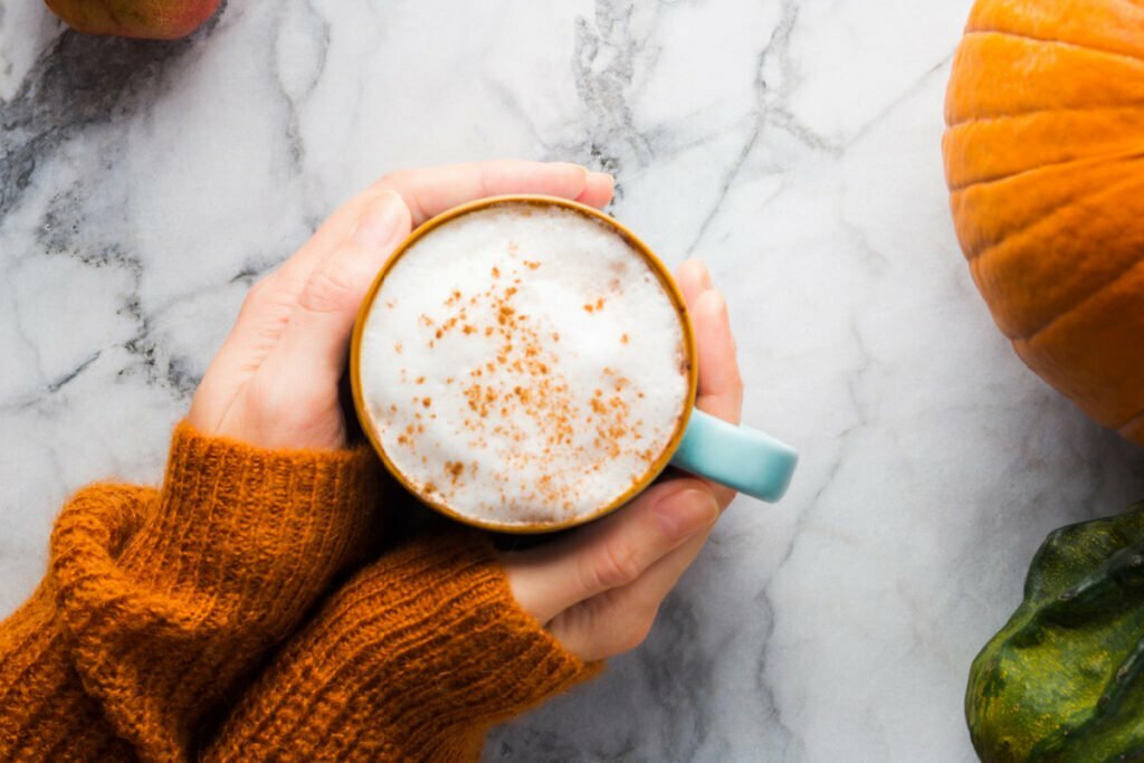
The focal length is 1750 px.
From the image, estimate how long the ceramic mug at (x=689, y=435) really is. In cm, please. Reply in plain English.
The longest side of the ceramic mug at (x=689, y=435) is approximately 12.4 centimeters.
What's the range from the camera to the coffee drink, in cm? Reply in plain English.
The coffee drink lies at roughly 47.0 centimeters from the camera.
To pick up the gold mug rim at (x=638, y=248), how wide is it across, in cm? Reply in plain English.
The span of the gold mug rim at (x=638, y=248) from edge to edge is 9.4 centimeters.
